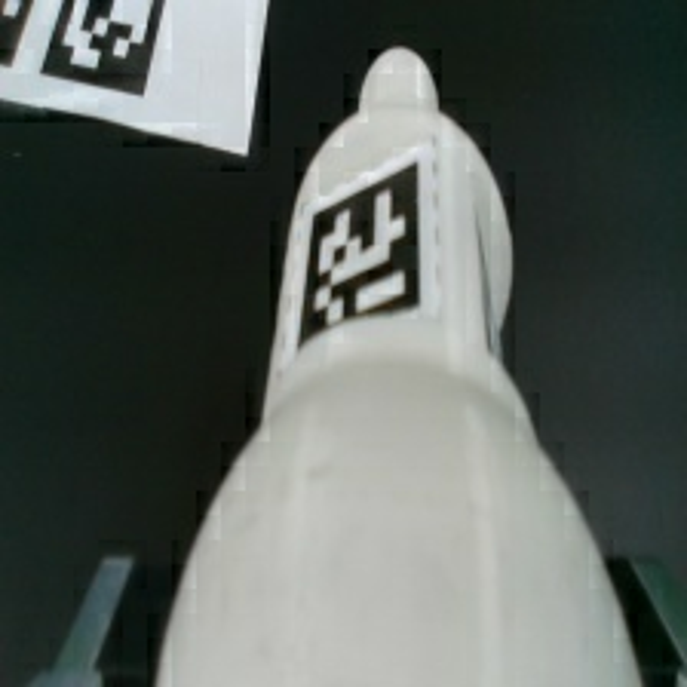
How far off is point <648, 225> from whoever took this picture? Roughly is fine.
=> Roughly 23 cm.
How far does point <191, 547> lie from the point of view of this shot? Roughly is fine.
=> Its depth is about 17 cm.
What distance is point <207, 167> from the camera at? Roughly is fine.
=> Roughly 22 cm from the viewpoint.
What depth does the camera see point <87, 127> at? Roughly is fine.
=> That's 22 cm.
